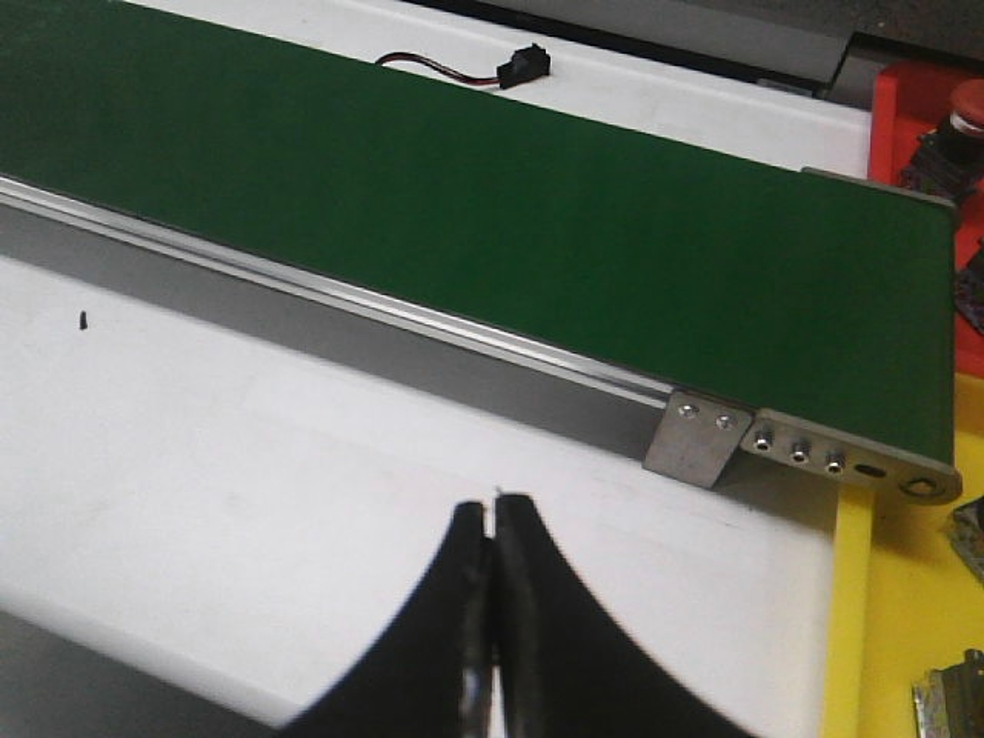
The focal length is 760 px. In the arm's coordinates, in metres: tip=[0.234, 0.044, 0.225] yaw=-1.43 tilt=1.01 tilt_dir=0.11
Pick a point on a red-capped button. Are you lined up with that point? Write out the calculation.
Red-capped button: pixel (969, 93)
Spot straight below the gripper: below the image
Error right in the image ≈ 0.266 m
Error up in the image ≈ 0.318 m
Image right, in the arm's axes = (cos(yaw), sin(yaw)) = (cos(-1.43), sin(-1.43)) = (0.140, -0.990)
Image up, in the arm's axes = (-sin(yaw), cos(yaw)) = (0.990, 0.140)
Move = error right · image right + error up · image up = 0.266 · (0.140, -0.990) + 0.318 · (0.990, 0.140) = (0.352, -0.219) m
Goal = tip + move = (0.234, 0.044) + (0.352, -0.219) = (0.586, -0.175) m
Length of the move = √(0.352² + (-0.219)²) = 0.415 m
Lined up (within 0.02 m)? 0.415 ≥ 0.02, so no
